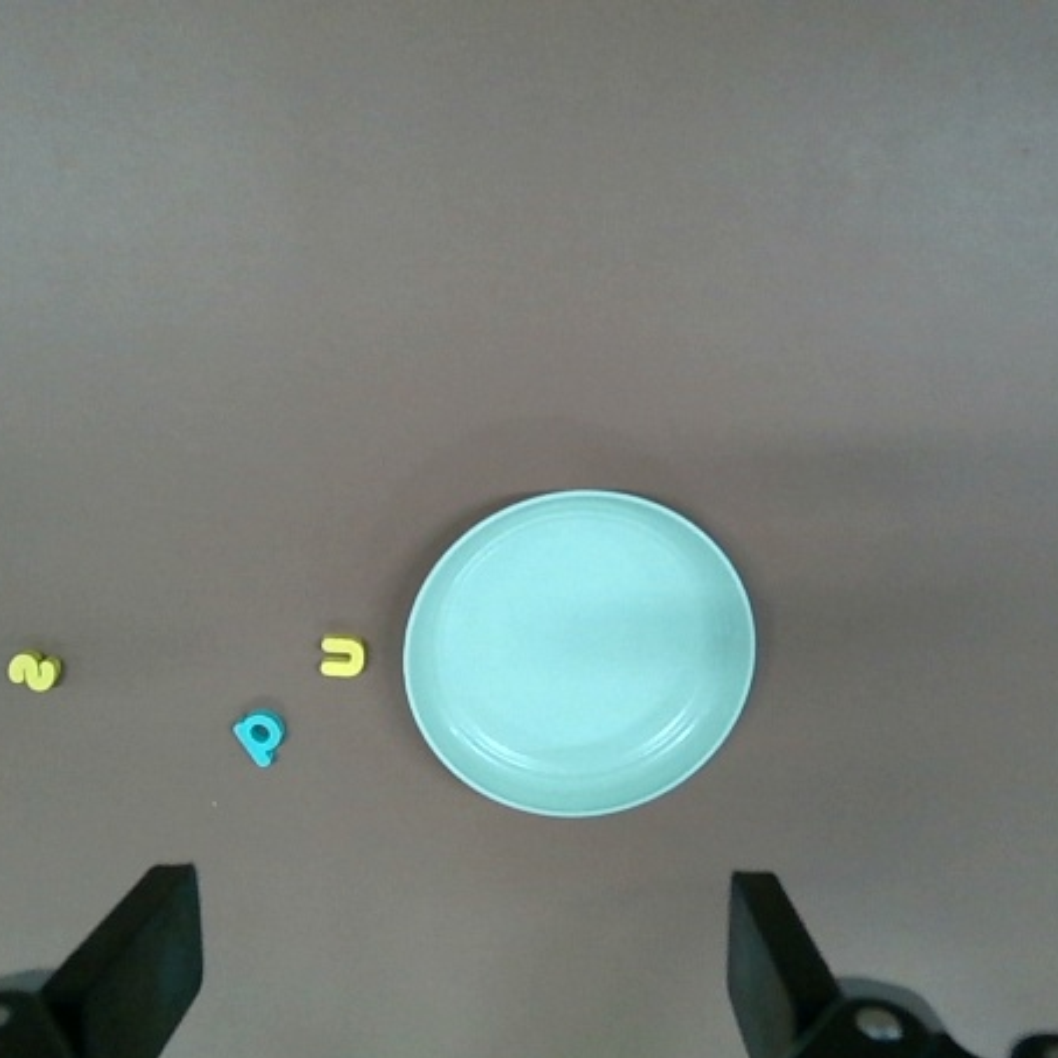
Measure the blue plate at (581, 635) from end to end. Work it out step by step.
True span: about 19.7 cm
Endpoints: (404, 653), (753, 653)
Span in pixels = 753 - 404 = 349 px
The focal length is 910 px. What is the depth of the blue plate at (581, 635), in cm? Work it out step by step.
Distance = focal length * true span / span in pixels = 910 * 19.7 / 349 = 51.4 cm
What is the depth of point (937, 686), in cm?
54.8
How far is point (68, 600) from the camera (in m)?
0.50
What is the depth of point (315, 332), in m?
0.47
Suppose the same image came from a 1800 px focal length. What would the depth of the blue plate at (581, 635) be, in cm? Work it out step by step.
Distance = focal length * true span / span in pixels = 1800 * 19.7 / 349 = 101.6 cm
